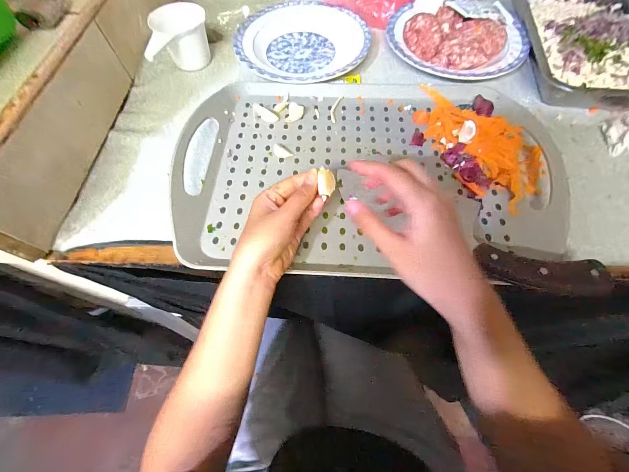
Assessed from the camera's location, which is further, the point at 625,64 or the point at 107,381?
the point at 107,381

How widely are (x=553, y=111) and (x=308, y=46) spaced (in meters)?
0.395

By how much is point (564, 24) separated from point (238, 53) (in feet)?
1.621

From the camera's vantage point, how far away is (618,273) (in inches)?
12.06

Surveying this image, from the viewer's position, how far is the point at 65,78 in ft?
1.053

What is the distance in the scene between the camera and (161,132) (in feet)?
1.320

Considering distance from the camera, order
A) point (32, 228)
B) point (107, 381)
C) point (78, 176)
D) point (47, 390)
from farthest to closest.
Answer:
point (107, 381), point (47, 390), point (78, 176), point (32, 228)

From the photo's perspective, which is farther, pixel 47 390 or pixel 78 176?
pixel 47 390

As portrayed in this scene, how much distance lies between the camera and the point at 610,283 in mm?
254

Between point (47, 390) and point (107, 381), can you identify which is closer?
point (47, 390)

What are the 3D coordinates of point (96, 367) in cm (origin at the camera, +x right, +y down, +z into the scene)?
(-50.3, 30.2, 63.5)

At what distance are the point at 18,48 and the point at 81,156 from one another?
12.8cm

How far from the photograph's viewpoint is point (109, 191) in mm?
356

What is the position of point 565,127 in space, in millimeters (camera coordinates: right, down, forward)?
(355, -153, 390)

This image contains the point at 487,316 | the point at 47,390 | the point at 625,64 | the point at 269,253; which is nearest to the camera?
the point at 487,316

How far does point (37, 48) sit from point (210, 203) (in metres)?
0.261

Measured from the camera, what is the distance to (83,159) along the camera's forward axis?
1.145ft

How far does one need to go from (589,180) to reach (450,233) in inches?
11.56

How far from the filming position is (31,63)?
1.004 ft

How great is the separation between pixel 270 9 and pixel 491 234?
1.685 feet

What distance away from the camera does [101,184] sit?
0.359m

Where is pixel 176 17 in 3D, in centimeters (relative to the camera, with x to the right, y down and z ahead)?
(-20.3, -31.9, 40.3)

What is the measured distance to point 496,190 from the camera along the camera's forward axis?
0.341 meters
